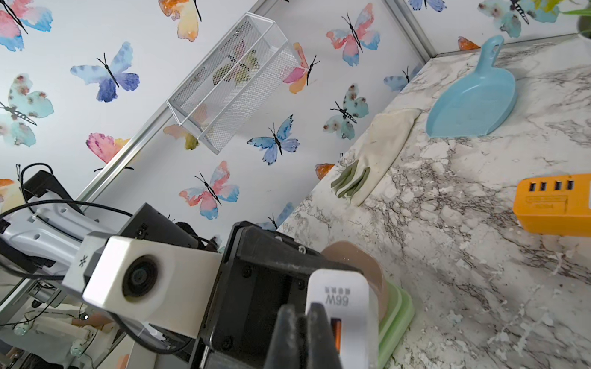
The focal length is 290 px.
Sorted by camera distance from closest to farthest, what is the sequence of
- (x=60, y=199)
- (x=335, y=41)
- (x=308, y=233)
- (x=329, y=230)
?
(x=60, y=199), (x=329, y=230), (x=308, y=233), (x=335, y=41)

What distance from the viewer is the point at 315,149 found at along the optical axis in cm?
80.6

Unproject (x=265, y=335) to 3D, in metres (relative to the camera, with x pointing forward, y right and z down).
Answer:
(0.182, -0.018, 0.085)

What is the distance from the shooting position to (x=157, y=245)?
0.461ft

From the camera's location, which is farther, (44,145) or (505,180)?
(44,145)

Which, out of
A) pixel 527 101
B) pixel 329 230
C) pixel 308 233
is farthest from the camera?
pixel 308 233

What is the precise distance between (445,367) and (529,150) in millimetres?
275

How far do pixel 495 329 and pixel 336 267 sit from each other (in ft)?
0.77

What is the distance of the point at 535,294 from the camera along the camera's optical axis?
0.934 feet

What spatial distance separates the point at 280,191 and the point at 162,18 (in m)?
0.49

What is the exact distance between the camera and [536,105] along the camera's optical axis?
0.41 meters

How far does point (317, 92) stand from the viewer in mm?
762

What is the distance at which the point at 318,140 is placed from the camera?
0.80m

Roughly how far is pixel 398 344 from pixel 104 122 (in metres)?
0.72

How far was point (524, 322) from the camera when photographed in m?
0.28

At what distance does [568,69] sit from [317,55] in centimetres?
49.7

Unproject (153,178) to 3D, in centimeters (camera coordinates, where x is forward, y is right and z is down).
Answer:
(72.4, -35.9, -1.6)

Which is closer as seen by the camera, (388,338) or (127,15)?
(388,338)

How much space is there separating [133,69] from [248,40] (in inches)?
10.84

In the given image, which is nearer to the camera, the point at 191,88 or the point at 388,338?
the point at 388,338

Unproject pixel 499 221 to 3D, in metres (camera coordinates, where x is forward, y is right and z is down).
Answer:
(0.352, 0.246, 0.040)

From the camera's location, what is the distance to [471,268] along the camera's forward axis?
0.34 m

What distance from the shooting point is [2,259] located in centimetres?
32.3
